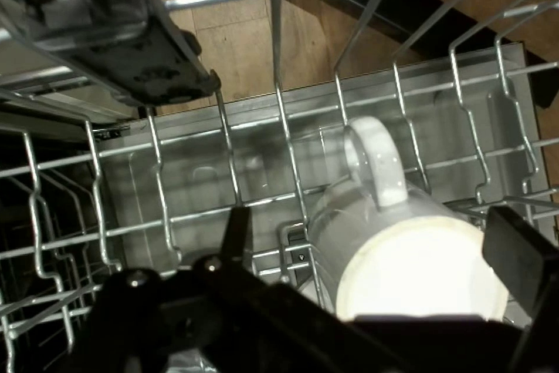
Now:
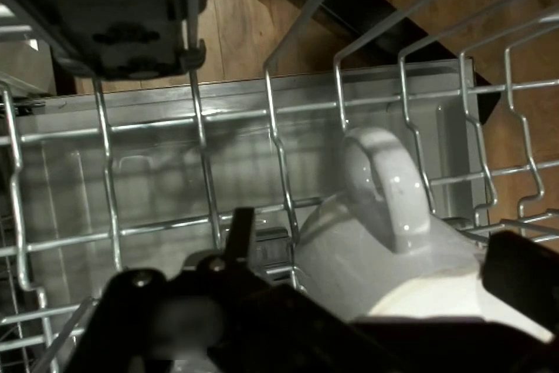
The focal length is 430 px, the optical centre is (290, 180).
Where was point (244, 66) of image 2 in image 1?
[299, 74]
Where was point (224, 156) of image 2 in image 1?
[283, 159]
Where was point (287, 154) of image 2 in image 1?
[340, 154]
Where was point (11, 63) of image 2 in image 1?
[100, 97]
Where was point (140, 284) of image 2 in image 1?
on the gripper
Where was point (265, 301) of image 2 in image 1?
on the gripper
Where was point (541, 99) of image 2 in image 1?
out of view
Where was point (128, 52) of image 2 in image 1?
[160, 86]
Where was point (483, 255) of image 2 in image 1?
moved
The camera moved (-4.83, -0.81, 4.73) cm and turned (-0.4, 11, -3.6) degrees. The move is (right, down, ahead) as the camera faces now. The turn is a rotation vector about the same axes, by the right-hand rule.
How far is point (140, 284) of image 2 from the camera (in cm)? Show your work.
Match in image 1: it moves with the camera, so can't triangulate
Estimated depth ≈ 10.5 cm
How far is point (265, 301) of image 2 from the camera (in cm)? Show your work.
Match in image 1: it moves with the camera, so can't triangulate
Estimated depth ≈ 9.3 cm
